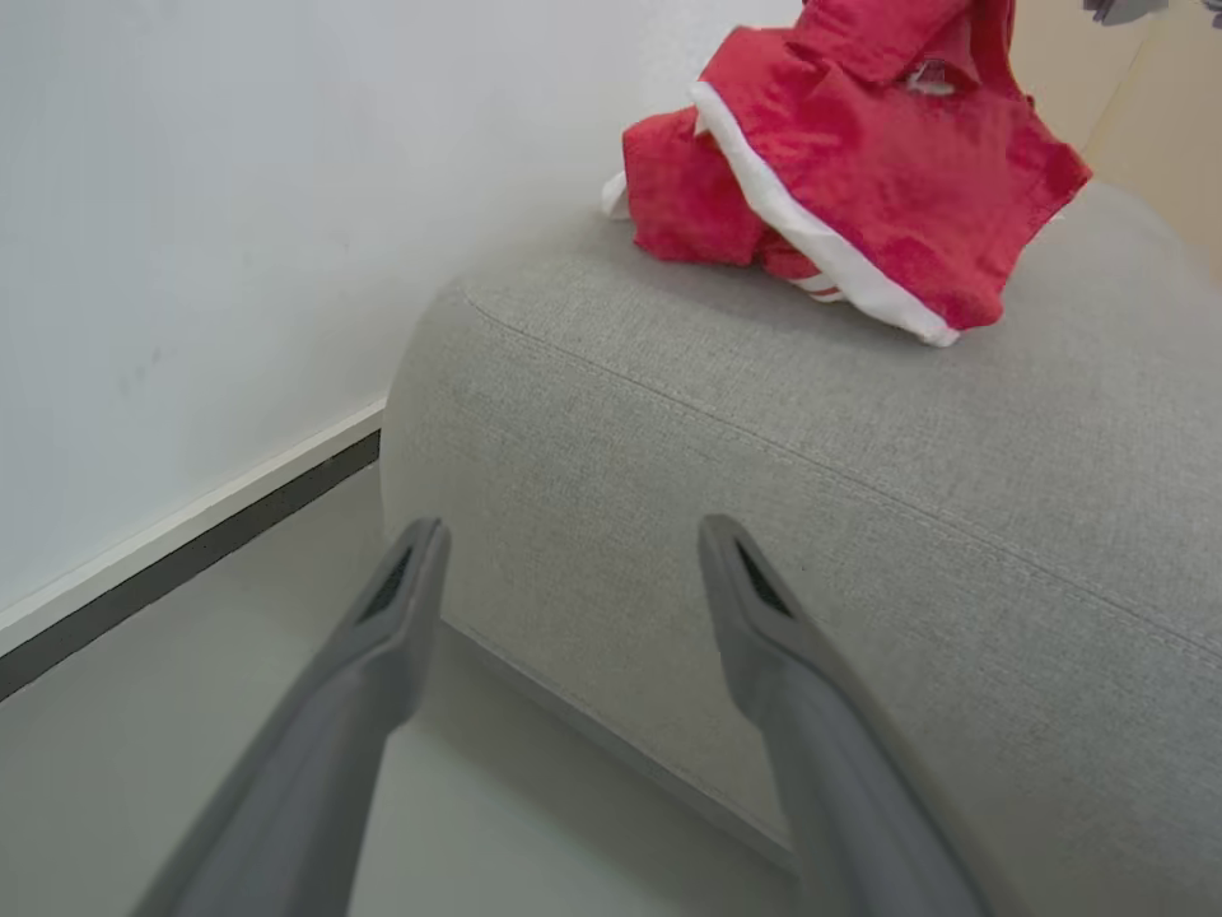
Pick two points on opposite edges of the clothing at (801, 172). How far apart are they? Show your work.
Real size ≈ 22.8 cm
Edge pixels: (624, 172), (1088, 172)
Size in the image = 1088 - 624 = 464 px
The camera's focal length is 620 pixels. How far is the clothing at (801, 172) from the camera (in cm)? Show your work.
Depth = focal length * real size / size in the image = 620 * 22.8 / 464 = 30.5 cm
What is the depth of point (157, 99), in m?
0.367
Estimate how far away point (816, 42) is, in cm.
28.6
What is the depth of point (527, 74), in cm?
64.3
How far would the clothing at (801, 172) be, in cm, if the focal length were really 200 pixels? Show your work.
Depth = focal length * real size / size in the image = 200 * 22.8 / 464 = 9.8 cm
